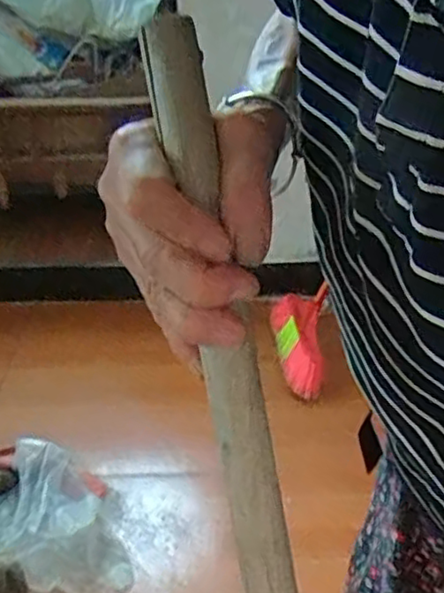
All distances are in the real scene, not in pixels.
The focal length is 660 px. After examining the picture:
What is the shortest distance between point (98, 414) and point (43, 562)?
19.63 inches

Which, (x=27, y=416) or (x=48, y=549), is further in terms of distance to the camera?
(x=27, y=416)

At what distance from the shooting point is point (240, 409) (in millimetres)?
283

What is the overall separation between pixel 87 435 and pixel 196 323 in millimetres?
1371

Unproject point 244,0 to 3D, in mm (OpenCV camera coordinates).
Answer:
(56, -712, 1623)

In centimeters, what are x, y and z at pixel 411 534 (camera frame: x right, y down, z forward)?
(15.5, 19.4, 53.0)

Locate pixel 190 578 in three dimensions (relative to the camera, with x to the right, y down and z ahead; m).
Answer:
(-0.060, 0.531, 1.234)

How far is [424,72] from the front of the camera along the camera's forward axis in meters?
0.217

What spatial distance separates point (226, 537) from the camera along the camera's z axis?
51.33 inches

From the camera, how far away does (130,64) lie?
177.5 cm

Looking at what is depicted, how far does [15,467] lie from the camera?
1342 millimetres

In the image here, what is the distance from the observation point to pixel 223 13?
1603 mm

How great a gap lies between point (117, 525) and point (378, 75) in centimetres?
119.8

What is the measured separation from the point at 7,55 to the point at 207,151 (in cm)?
165.0

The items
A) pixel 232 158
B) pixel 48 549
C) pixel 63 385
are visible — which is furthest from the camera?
pixel 63 385

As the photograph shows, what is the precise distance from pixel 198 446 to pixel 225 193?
1353 mm

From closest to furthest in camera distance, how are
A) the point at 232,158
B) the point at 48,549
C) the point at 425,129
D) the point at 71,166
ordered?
1. the point at 425,129
2. the point at 232,158
3. the point at 48,549
4. the point at 71,166

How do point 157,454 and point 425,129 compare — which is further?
point 157,454

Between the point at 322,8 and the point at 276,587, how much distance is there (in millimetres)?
256

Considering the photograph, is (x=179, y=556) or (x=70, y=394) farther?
(x=70, y=394)

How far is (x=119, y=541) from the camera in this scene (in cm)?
127.0

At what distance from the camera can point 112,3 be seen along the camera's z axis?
1.705m

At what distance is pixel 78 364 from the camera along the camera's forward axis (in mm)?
1740
